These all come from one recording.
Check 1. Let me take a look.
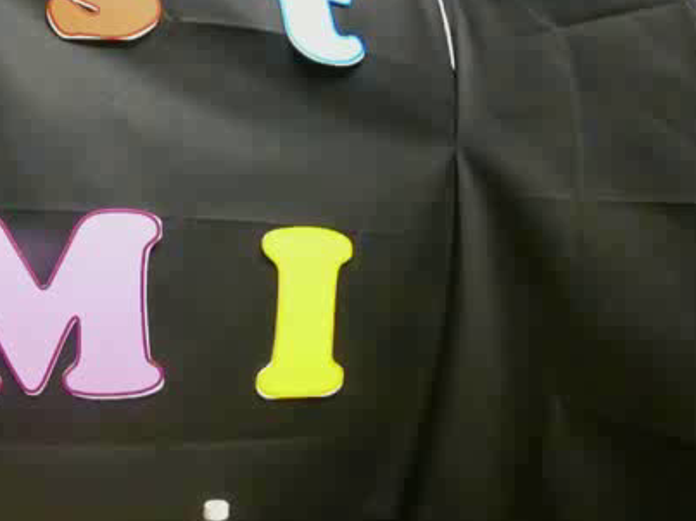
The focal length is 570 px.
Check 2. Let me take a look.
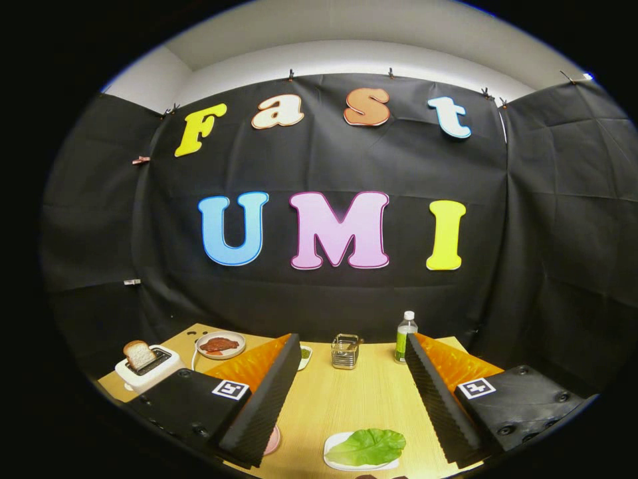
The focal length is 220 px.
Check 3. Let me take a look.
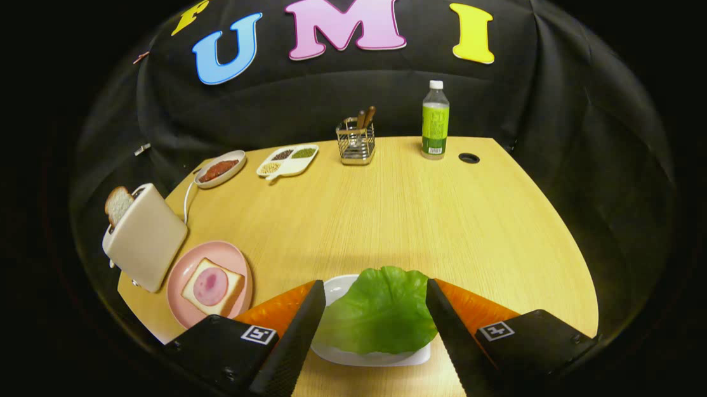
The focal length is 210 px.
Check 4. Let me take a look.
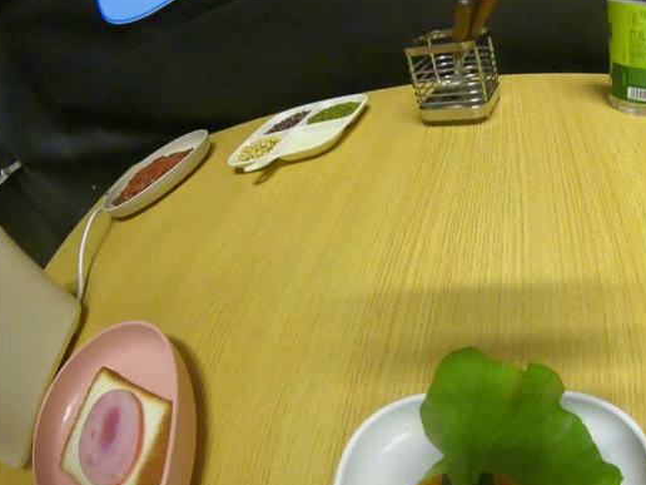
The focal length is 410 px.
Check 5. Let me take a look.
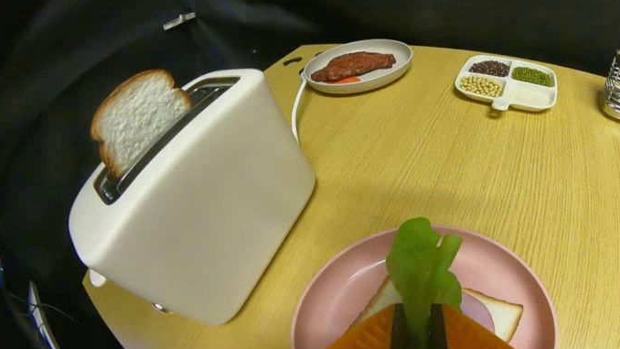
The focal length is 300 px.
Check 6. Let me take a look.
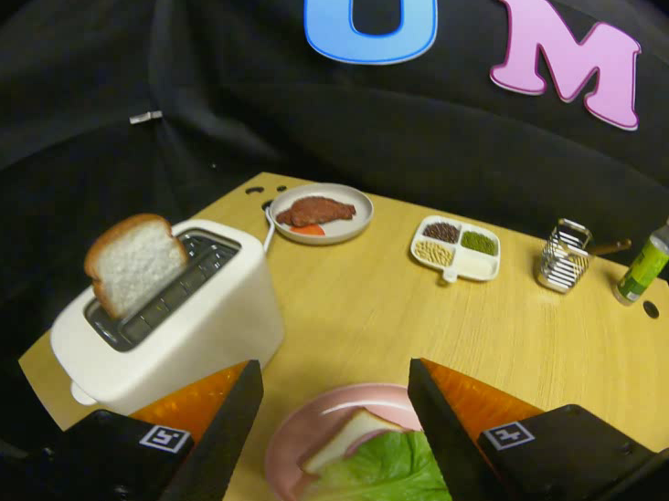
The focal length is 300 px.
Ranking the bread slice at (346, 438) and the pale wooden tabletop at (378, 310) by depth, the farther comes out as the pale wooden tabletop.
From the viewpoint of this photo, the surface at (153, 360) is 16cm away.
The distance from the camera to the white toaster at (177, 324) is 19cm.
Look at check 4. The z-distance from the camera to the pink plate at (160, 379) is 26cm.
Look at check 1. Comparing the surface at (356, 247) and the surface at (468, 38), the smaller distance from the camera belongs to the surface at (356, 247).
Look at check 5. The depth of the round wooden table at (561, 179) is 24cm.
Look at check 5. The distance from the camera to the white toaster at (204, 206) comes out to 21cm.
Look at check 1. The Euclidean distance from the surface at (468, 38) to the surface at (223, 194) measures 73cm.
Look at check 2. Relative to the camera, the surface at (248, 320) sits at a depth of 85cm.
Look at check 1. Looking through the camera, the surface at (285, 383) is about 91cm away.
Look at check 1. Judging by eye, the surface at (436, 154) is 113cm from the camera.
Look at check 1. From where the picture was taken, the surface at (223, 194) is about 88cm away.
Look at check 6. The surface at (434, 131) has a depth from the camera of 56cm.
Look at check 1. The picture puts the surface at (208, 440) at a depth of 83cm.
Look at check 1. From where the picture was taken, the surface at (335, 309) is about 97cm away.
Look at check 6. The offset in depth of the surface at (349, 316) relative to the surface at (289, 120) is -28cm.
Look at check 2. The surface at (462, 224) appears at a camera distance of 74cm.
